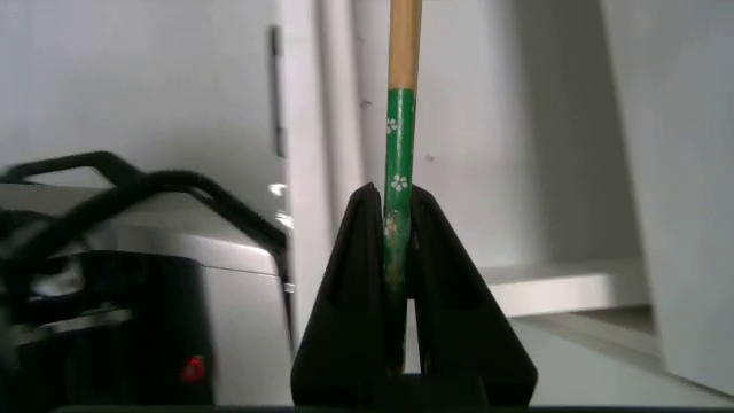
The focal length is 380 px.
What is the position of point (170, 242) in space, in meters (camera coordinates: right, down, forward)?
(-0.246, 0.047, 0.475)

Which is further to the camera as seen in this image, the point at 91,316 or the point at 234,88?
the point at 234,88

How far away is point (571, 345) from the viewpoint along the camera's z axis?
0.767 feet

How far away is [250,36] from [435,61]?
51.2 cm

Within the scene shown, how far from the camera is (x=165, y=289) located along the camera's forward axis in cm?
49.0

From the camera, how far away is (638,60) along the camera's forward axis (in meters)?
0.164

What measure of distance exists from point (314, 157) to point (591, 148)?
0.299 metres

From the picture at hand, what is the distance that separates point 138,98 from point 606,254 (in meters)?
0.815

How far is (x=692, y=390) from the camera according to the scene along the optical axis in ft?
0.504

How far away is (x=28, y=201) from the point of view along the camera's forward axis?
1.571ft

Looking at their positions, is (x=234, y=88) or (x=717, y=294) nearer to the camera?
(x=717, y=294)

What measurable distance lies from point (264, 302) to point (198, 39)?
57.0 centimetres

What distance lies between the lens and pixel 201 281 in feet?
1.552

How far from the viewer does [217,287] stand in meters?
0.469

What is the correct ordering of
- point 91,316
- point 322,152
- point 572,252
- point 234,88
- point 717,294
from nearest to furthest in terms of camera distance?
1. point 717,294
2. point 322,152
3. point 572,252
4. point 91,316
5. point 234,88

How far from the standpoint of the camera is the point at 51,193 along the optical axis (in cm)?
49.4

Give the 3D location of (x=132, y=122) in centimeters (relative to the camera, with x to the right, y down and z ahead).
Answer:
(-45.1, -16.3, 72.7)
